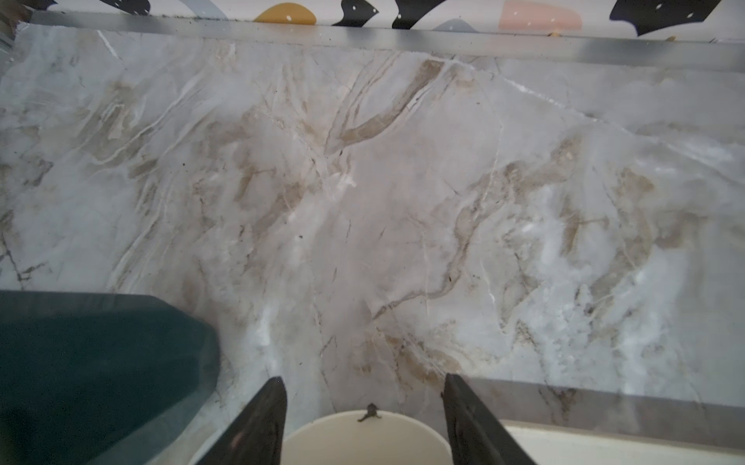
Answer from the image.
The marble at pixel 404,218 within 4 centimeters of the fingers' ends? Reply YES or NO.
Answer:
NO
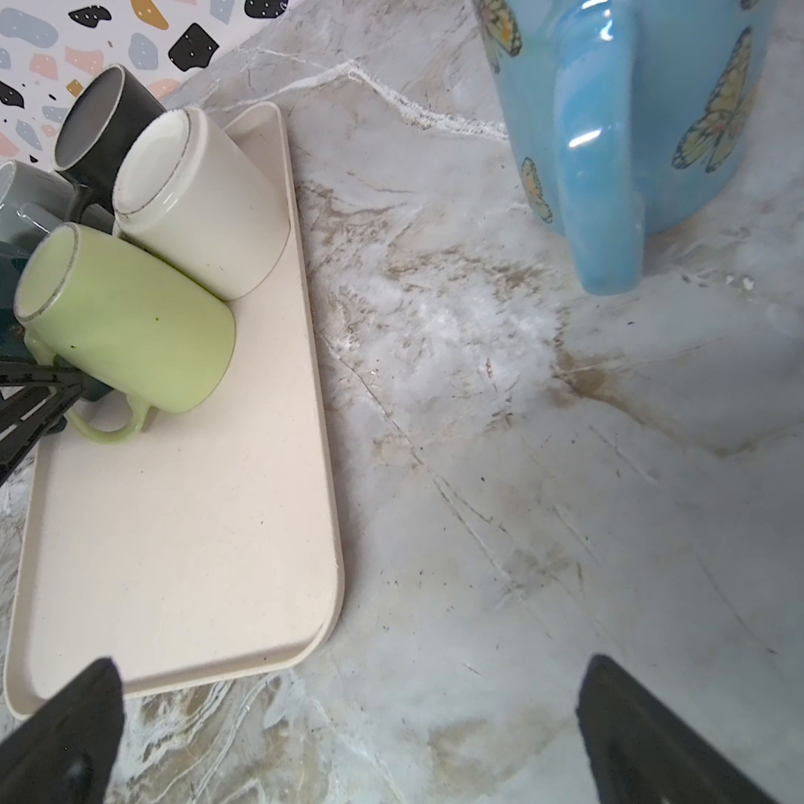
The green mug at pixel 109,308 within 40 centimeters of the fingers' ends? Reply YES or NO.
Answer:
YES
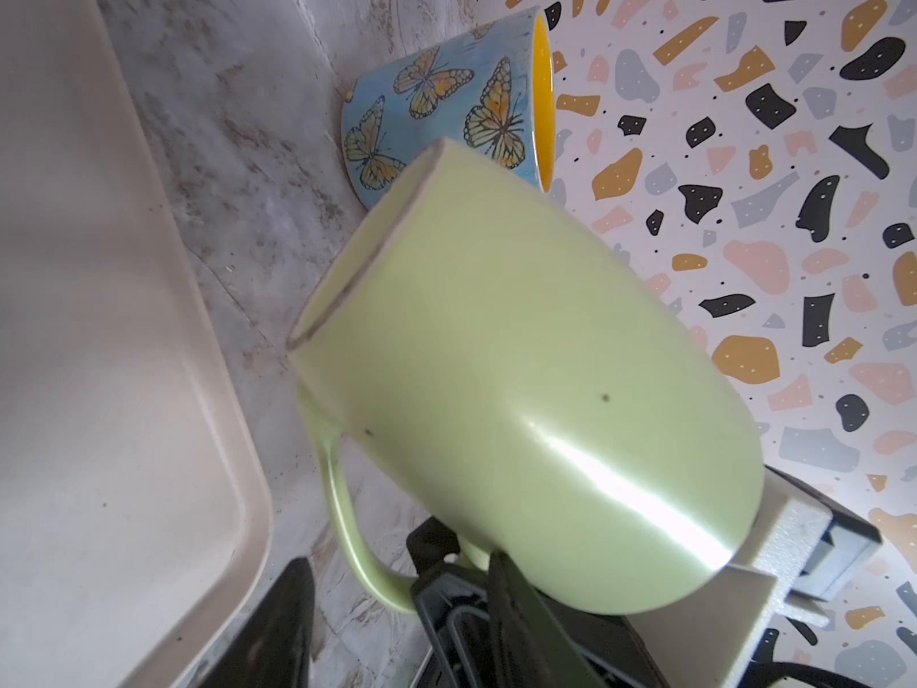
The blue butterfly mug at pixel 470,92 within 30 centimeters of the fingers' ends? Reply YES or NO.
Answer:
YES
